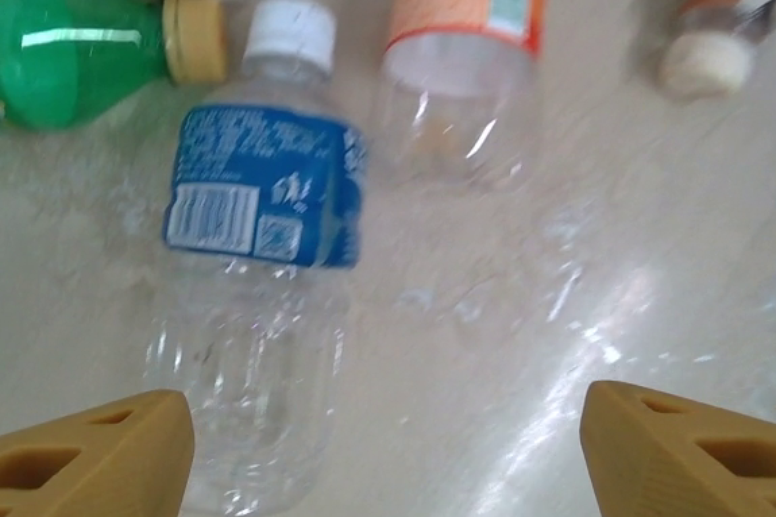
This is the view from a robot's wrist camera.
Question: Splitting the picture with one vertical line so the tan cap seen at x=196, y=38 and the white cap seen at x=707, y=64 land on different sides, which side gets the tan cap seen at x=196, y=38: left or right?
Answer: left

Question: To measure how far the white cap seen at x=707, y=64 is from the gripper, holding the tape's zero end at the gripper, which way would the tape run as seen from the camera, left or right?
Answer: right

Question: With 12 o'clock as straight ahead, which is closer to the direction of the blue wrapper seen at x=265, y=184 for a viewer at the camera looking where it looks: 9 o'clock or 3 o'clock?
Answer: 9 o'clock

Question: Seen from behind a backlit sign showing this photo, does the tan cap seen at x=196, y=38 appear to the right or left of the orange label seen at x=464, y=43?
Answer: right

